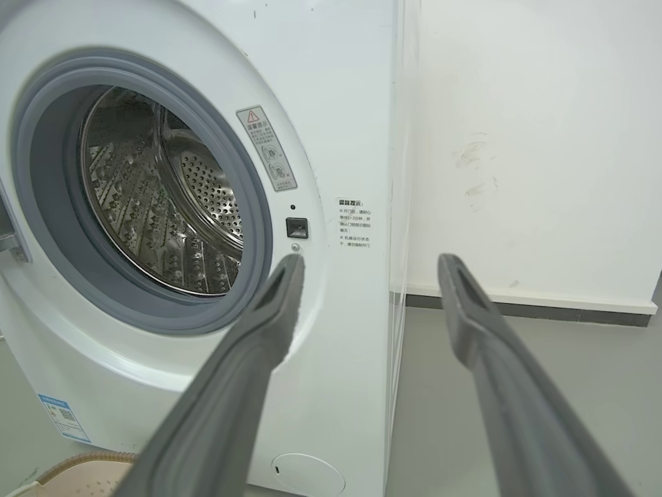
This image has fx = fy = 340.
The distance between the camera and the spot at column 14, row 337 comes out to 55.7 cm.
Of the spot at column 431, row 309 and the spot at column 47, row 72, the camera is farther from the spot at column 431, row 309.
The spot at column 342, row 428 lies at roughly 44.8 cm from the camera.
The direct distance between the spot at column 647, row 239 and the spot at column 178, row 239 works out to 113.7 cm.
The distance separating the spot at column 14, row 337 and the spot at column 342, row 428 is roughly 52.7 cm.
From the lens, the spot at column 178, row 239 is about 79.2 cm away.
